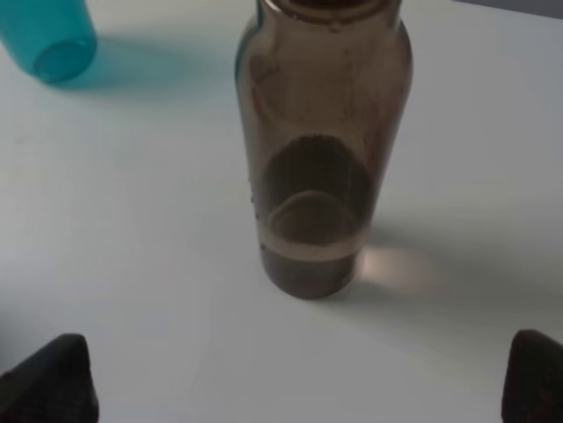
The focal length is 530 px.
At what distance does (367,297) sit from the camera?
0.330 metres

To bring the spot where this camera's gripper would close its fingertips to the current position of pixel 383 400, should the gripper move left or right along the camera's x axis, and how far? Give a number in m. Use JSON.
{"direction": "right", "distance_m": 0.053}

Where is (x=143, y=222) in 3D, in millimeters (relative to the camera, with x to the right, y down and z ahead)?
(-93, 7, 358)

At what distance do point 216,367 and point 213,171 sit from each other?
13.9cm

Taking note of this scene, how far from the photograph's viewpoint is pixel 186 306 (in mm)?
326

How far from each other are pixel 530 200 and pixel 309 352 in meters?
0.187

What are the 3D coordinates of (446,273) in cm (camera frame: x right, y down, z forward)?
(10.3, 3.8, 33.9)

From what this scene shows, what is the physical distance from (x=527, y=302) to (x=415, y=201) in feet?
0.306

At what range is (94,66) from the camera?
430mm

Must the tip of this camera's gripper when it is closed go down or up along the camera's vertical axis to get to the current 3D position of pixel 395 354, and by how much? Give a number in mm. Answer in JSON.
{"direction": "down", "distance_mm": 52}

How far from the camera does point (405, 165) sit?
1.261 ft

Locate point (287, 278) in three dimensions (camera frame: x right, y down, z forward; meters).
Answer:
(0.002, 0.039, 0.312)

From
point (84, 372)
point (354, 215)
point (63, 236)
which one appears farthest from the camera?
point (63, 236)

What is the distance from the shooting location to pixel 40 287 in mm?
333

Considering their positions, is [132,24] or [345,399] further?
[132,24]

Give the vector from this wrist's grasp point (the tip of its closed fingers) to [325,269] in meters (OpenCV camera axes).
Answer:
(0.021, 0.001, 0.176)

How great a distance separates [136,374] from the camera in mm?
305

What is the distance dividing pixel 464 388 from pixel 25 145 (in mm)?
334

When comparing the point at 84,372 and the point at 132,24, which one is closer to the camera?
the point at 84,372

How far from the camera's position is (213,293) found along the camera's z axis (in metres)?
0.331

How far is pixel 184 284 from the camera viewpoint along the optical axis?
33.4cm

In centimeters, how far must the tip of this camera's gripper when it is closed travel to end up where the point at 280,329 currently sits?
20.3

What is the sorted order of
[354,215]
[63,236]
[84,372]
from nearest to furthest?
[84,372]
[354,215]
[63,236]

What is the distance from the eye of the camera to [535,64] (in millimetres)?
440

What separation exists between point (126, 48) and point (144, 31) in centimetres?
2.3

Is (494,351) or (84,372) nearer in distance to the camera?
(84,372)

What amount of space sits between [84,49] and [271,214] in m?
0.244
